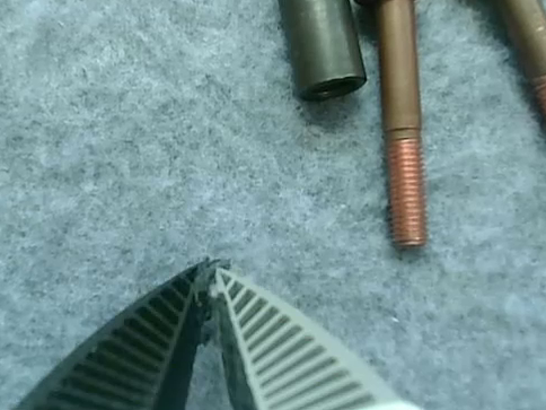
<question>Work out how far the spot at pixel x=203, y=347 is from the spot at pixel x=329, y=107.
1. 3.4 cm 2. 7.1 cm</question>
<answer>2</answer>
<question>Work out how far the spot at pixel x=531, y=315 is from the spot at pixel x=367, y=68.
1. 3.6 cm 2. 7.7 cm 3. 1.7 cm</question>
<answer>2</answer>
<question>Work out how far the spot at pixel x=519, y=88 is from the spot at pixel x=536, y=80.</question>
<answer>0.5 cm</answer>
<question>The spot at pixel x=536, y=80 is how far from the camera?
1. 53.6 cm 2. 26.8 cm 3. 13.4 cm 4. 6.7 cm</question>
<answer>3</answer>
